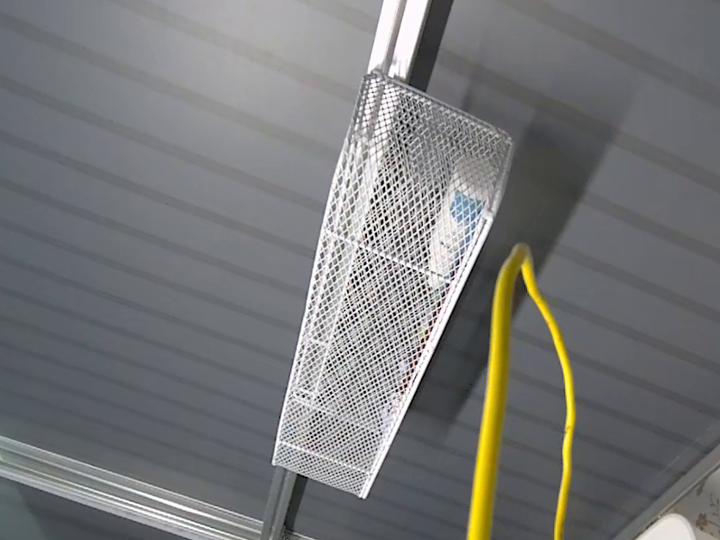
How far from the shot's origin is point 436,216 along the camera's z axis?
38.9 centimetres

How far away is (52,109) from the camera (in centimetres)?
59.6

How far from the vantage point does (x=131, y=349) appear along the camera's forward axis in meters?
0.795

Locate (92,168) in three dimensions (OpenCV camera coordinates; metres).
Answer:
(-0.246, -0.087, 0.626)

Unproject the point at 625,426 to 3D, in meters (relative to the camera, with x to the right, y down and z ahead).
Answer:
(0.314, 0.174, 0.629)

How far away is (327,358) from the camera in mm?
499

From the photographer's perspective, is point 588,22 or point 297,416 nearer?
point 588,22

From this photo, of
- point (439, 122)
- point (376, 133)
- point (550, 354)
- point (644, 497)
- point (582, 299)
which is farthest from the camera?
point (644, 497)

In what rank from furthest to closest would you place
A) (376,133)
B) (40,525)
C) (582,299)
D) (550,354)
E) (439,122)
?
(40,525) > (550,354) > (582,299) > (439,122) > (376,133)

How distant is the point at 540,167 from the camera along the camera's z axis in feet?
1.568

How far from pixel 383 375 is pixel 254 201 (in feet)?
0.684

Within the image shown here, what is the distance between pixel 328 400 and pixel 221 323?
228 mm

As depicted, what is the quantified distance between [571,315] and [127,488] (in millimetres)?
801

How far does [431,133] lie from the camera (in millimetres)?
414

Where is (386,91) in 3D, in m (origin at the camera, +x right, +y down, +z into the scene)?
(0.023, -0.121, 0.443)

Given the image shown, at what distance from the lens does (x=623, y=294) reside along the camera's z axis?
0.524 m

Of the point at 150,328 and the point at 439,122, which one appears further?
the point at 150,328

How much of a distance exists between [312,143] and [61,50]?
214 millimetres

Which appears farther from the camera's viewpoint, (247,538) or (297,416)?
(247,538)

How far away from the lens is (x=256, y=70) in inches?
19.98

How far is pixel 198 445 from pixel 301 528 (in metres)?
0.226

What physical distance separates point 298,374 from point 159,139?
237 millimetres

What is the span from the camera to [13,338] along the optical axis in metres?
0.851
